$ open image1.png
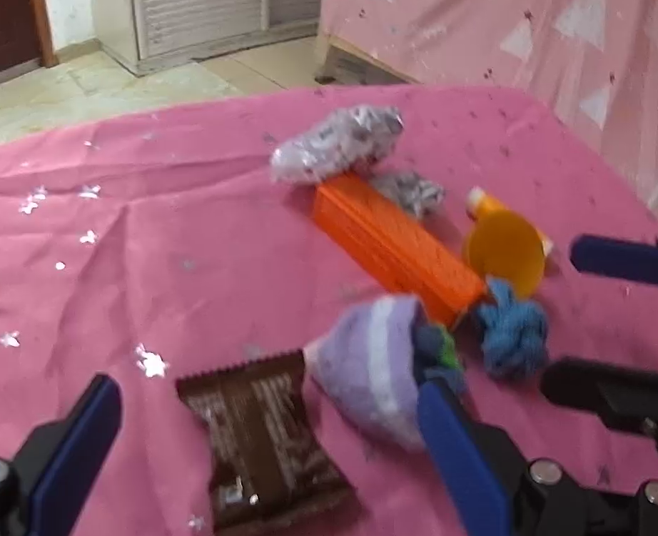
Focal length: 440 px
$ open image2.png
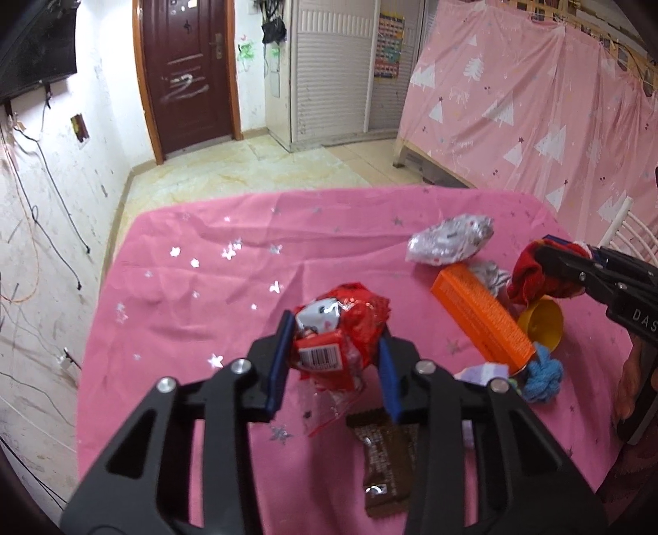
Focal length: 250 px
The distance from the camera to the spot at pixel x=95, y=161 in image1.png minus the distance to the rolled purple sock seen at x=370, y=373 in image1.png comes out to 10 centimetres.
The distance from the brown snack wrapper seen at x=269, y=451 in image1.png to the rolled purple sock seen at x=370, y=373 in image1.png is 4 centimetres.
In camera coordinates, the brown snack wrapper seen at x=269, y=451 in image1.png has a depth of 13 centimetres.
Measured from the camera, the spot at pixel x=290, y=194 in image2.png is 25 centimetres away.
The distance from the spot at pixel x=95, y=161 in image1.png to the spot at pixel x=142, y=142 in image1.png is 3 centimetres.
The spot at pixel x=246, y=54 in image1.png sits 213 centimetres from the camera.
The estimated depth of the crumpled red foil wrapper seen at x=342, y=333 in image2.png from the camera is 10 centimetres.
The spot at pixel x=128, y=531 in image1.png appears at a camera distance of 12 centimetres.
